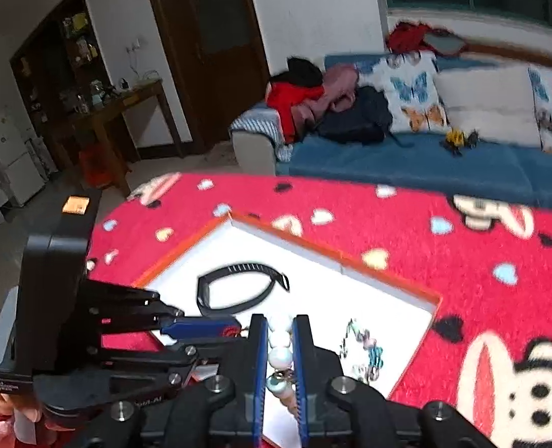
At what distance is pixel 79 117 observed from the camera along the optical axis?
1962 millimetres

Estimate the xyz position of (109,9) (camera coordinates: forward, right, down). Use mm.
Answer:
(2016, -1504, -1976)

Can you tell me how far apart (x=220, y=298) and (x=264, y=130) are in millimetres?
1098

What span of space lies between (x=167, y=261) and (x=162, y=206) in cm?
21.8

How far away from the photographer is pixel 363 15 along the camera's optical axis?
1521mm

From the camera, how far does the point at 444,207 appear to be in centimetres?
39.2

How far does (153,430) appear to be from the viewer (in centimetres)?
6.1

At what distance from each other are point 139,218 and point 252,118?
97.1 cm

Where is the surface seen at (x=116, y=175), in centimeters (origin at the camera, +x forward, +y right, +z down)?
(220.6, -125.2, -40.0)

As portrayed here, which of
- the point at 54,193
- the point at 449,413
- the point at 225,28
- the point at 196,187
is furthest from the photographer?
the point at 54,193

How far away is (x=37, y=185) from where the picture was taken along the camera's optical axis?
3.47 m

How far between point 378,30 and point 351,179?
1.10 m

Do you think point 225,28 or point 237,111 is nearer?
point 225,28

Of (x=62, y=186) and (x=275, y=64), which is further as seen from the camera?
(x=62, y=186)

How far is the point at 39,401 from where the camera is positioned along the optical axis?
10.2 centimetres

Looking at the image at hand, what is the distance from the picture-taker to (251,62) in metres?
2.21

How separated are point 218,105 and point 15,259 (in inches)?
93.22

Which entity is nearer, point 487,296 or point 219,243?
point 487,296

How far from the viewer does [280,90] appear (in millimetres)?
1426

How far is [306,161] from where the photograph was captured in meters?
1.32

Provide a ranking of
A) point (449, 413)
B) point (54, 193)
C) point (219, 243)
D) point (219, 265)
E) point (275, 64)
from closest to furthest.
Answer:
point (449, 413) < point (219, 265) < point (219, 243) < point (275, 64) < point (54, 193)

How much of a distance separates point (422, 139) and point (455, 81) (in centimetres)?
42.3

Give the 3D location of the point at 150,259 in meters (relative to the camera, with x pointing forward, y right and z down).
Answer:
(0.435, -0.188, 0.051)
